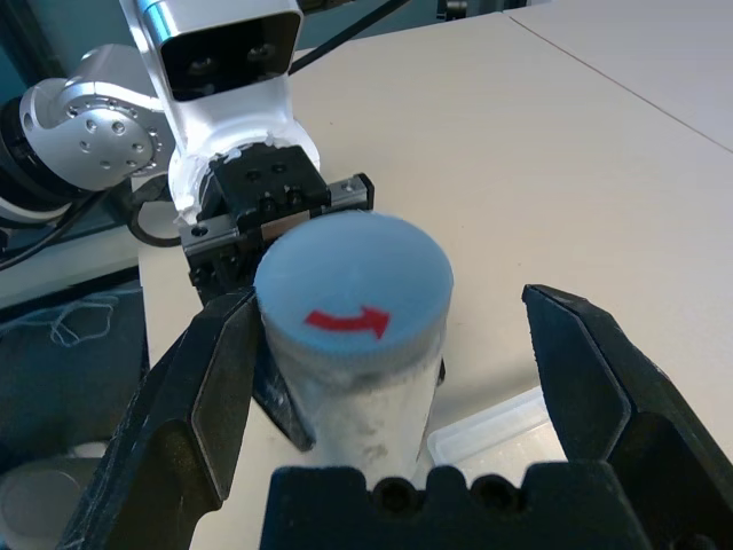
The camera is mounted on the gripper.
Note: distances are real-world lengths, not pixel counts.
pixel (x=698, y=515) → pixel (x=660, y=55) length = 30.8 in
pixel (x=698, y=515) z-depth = 2.6 in
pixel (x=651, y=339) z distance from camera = 13.0 in
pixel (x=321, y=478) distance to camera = 2.5 in
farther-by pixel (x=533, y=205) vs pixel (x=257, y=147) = 9.2 in
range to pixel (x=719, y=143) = 19.4 in
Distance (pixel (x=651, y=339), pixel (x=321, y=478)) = 13.8 in
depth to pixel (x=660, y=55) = 25.4 in
